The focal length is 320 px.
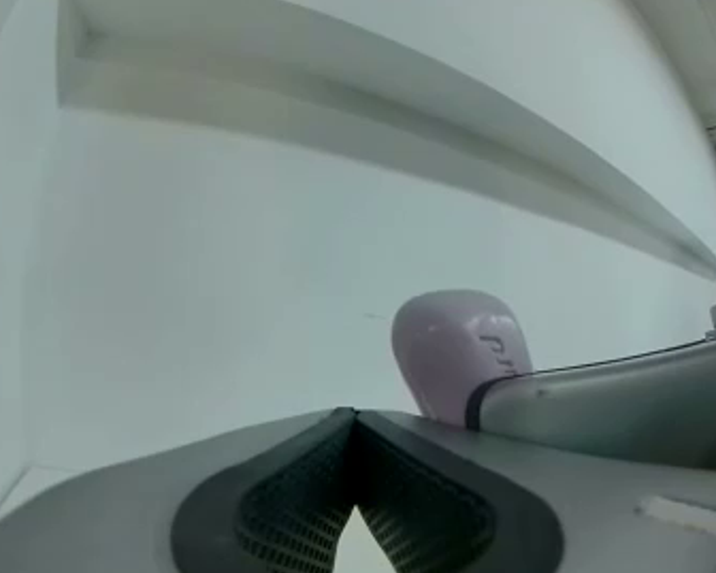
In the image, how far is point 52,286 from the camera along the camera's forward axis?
0.345 m

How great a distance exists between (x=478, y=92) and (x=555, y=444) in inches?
24.50

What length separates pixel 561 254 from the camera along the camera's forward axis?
0.833m

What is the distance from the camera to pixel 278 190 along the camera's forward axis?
488mm

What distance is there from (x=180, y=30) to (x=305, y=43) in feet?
0.668

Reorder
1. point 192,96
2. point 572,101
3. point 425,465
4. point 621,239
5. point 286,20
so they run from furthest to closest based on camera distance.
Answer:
point 621,239 → point 572,101 → point 192,96 → point 286,20 → point 425,465

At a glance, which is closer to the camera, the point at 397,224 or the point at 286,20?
the point at 286,20

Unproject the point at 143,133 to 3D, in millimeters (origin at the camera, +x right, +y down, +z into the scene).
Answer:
(-321, -226, 392)

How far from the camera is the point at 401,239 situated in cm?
59.2

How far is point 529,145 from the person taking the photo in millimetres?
697

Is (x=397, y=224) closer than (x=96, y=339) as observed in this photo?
No

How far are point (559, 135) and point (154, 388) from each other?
3.049 ft

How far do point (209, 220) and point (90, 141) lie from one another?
0.222 m

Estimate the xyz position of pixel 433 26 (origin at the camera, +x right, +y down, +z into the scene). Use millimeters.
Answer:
(133, -437, 438)

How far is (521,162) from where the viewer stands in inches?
29.67

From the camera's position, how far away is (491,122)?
0.617 metres

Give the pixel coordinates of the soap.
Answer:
(463, 350)

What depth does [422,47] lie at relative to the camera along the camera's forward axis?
0.427 metres
